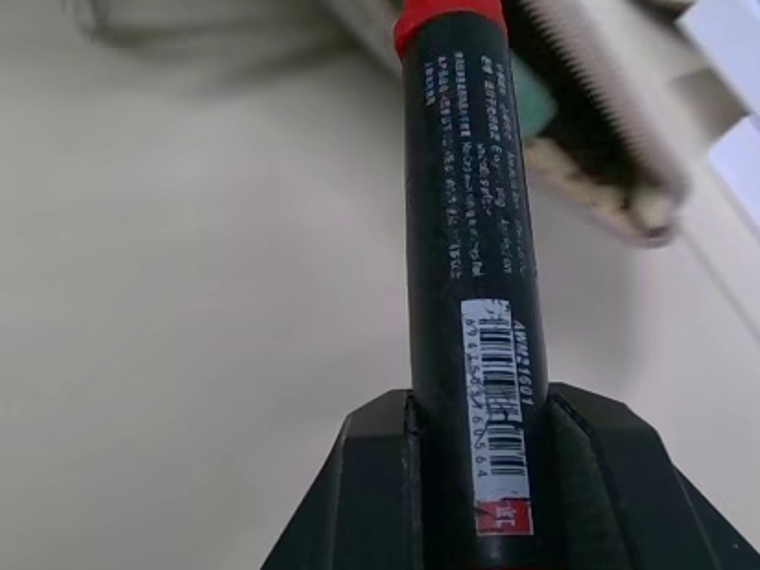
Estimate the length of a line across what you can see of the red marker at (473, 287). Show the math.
Actual size ~ 1.7 cm
Edge pixels: (407, 291), (535, 284)
Apparent size = sqrt((535 - 407)**2 + (291 - 284)**2) = 128 px
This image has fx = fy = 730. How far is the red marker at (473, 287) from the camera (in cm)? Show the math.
Distance from the camera = focal length * actual size / apparent size = 730 * 1.7 / 128 = 9.7 cm
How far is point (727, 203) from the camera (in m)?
0.316
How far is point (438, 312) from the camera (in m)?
0.092
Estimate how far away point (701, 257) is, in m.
0.298
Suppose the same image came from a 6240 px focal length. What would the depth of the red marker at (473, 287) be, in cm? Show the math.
Distance from the camera = focal length * actual size / apparent size = 6240 * 1.7 / 128 = 82.9 cm
